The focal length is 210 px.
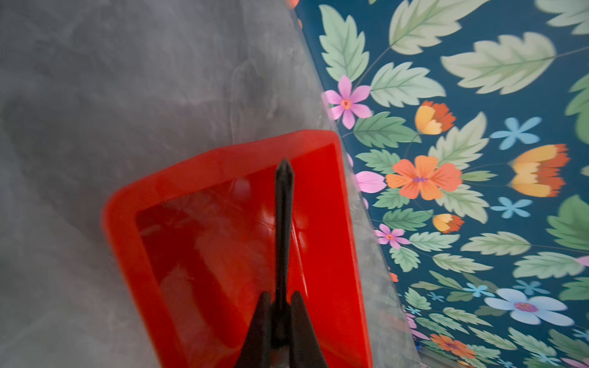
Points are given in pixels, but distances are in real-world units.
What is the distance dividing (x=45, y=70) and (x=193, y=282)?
0.399ft

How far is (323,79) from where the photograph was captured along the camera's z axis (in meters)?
0.25

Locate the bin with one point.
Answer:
(127, 207)

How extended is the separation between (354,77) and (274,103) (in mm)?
111

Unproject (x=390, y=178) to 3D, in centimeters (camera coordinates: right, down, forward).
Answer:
(14.6, -0.9, 28.6)

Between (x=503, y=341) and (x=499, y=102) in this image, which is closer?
(x=499, y=102)

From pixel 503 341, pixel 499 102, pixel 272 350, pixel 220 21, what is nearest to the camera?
pixel 272 350

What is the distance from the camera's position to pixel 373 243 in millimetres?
347

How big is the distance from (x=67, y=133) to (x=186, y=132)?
53 millimetres

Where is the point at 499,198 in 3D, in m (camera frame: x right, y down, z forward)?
(0.246, 0.015, 0.236)

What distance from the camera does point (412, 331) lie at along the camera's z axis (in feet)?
1.63

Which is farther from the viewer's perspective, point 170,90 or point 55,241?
point 170,90

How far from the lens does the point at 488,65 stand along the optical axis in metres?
0.18

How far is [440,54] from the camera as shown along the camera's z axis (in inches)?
7.52

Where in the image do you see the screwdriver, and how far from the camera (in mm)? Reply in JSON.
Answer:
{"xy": [283, 223], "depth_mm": 66}

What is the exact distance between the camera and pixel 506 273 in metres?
0.28

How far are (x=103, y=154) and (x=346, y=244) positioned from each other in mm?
164

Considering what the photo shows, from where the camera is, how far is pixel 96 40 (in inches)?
3.96

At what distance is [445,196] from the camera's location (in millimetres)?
264
